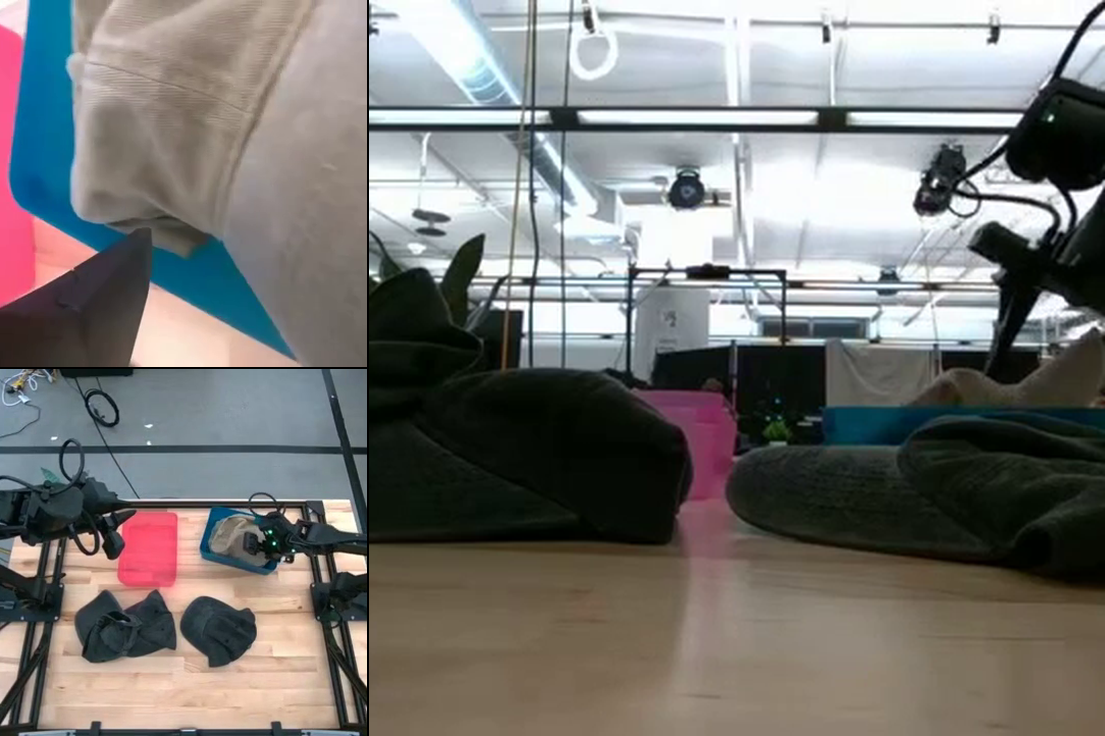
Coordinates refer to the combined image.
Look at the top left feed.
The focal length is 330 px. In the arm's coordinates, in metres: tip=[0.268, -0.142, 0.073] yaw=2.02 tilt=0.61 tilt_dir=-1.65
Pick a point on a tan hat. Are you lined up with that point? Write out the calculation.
Tan hat: at (309, 153)
Going straight down, the gripper lands at: (235, 242)
Gap right in the picture ~ 0.026 m
Gap up in the picture ~ 0.029 m
Picture right, in the arm's axes = (cos(yaw), sin(yaw)) = (cos(2.02), sin(2.02)) = (-0.434, 0.901)
Picture up, in the arm's axes = (-sin(yaw), cos(yaw)) = (-0.901, -0.434)
Move = gap right * picture right + gap up * picture up = 0.026 * (-0.434, 0.901) + 0.029 * (-0.901, -0.434) = (-0.037, 0.011) m
Target = tip + move = (0.268, -0.142) + (-0.037, 0.011) = (0.231, -0.131) m
Length of the move = sqrt((-0.037)**2 + 0.011**2) = 0.039 m
Lined up (within 0.02 m)? 0.039 >= 0.02, so no
